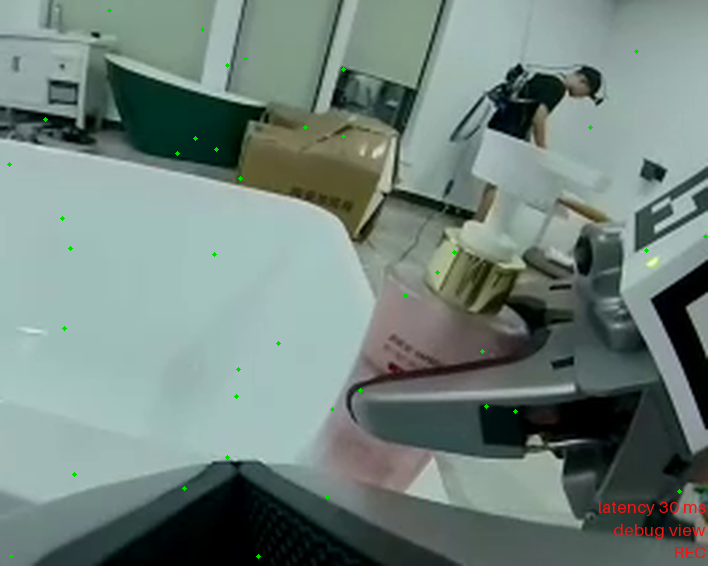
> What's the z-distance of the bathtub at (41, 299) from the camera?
Close to 0.76 m.
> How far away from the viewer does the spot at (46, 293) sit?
It's roughly 0.76 m from the lens.
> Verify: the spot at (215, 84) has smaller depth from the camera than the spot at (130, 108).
Nope.
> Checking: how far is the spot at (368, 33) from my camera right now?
3.23 m or so.
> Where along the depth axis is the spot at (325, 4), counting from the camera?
Roughly 3.04 m from the viewpoint.
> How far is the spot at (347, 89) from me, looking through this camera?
That's 3.45 m.
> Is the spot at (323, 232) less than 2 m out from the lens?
Yep.
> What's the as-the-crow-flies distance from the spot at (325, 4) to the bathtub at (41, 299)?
Roughly 3.37 m.
